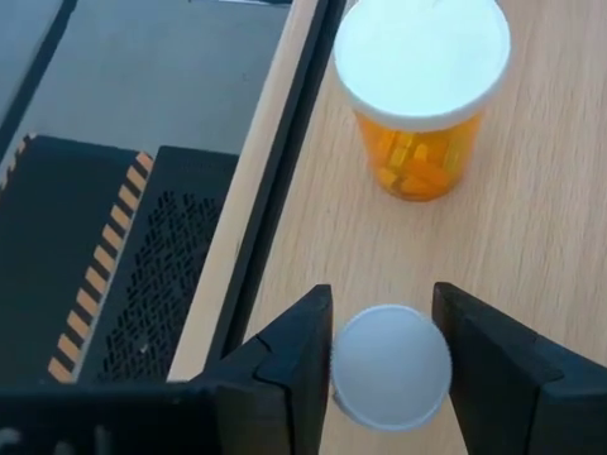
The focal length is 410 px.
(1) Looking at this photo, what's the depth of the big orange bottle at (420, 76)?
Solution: Looks like 9.6 centimetres.
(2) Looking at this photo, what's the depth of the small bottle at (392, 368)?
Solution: Looks like 8.0 centimetres.
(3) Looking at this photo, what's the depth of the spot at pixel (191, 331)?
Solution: Looks like 20.0 centimetres.
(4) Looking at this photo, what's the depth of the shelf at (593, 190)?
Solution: Looks like 14.0 centimetres.
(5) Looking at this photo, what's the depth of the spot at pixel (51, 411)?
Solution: Looks like 3.8 centimetres.
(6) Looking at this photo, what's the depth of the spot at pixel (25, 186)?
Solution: Looks like 136.9 centimetres.
